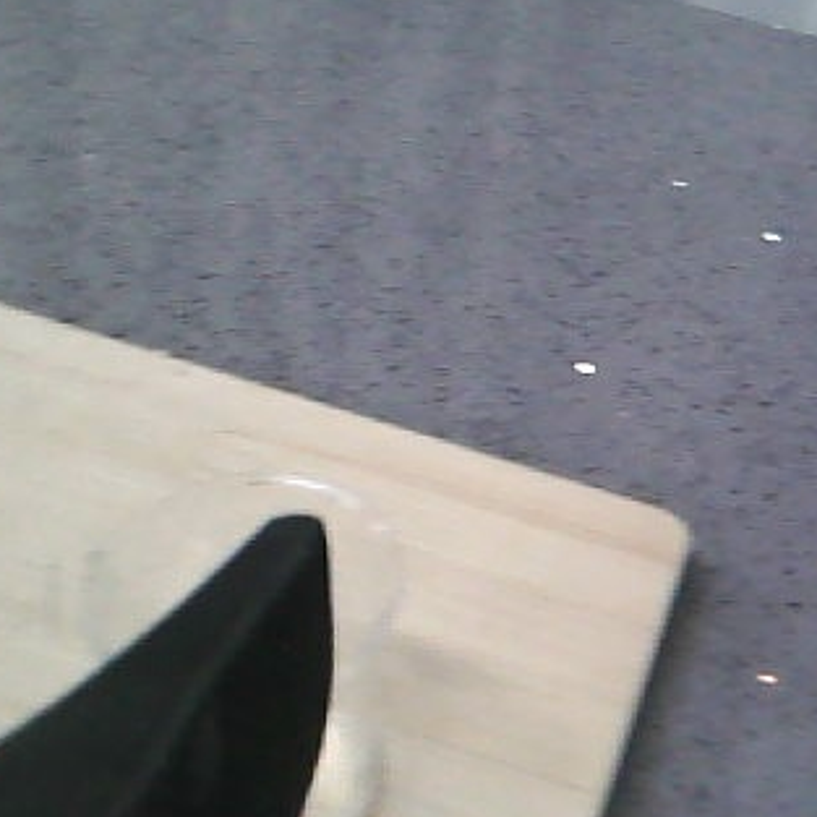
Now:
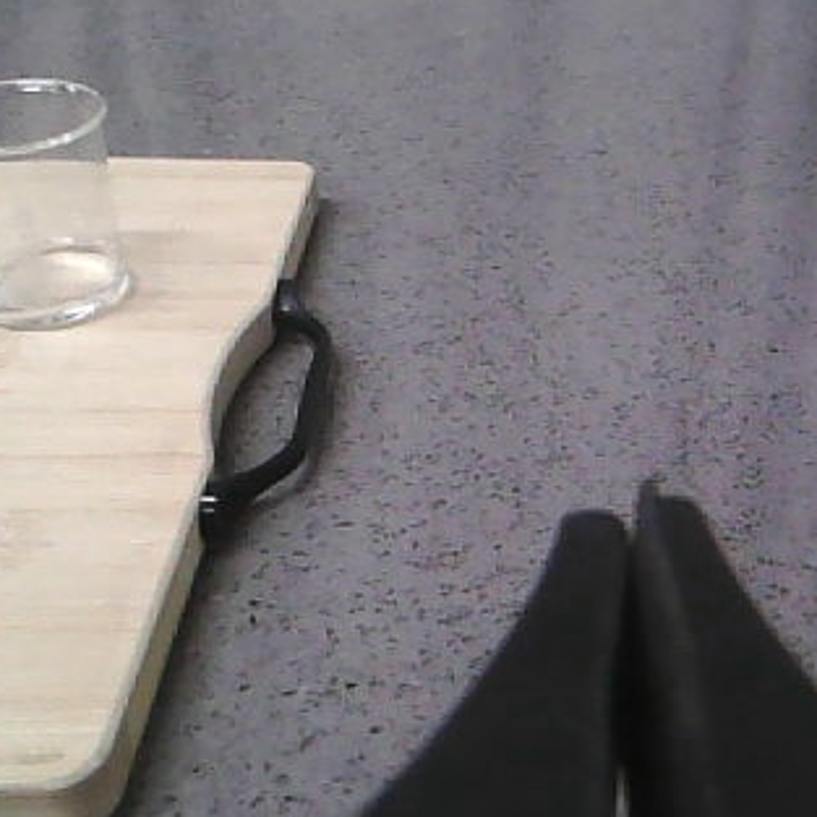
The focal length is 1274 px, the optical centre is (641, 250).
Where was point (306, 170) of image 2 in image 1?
[675, 540]
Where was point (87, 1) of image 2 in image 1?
[464, 47]
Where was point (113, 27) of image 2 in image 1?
[484, 102]
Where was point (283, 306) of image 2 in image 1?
out of view
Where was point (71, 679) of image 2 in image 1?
out of view
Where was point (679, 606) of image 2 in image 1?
on the gripper
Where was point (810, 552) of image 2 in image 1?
out of view
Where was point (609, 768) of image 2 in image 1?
on the gripper
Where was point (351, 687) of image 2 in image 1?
out of view
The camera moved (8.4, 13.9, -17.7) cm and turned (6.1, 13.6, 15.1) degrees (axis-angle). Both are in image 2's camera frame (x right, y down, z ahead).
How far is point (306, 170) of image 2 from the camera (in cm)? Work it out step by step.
In image 1: (675, 540)
Lens distortion: small
Corrected for the turn = (675, 540) rotated by (-6.1, -13.6, -15.1) degrees = (466, 712)
Shift in y = 712 - 170 = 542 px
Pixels from centre = 712 - 250 = 462 px
Depth = (focal length * move down - pixels from centre * move ahead) / shift = (1274 * 13.9 - 462 * (-17.7)) / 542 = (17708.6 - (-8177.4)) / 542 = 25886 / 542 = 47.8 cm
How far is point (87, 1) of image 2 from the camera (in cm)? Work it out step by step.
In image 1: (464, 47)
Lens distortion: small
Corrected for the turn = (464, 47) rotated by (-6.1, -13.6, -15.1) degrees = (113, 272)
Shift in y = 272 - 1 = 271 px
Pixels from centre = 272 - 250 = 22 px
Depth = (focal length * move down - pixels from centre * move ahead) / shift = (1274 * 13.9 - 22 * (-17.7)) / 271 = (17708.6 - (-389.4)) / 271 = 18098 / 271 = 66.8 cm
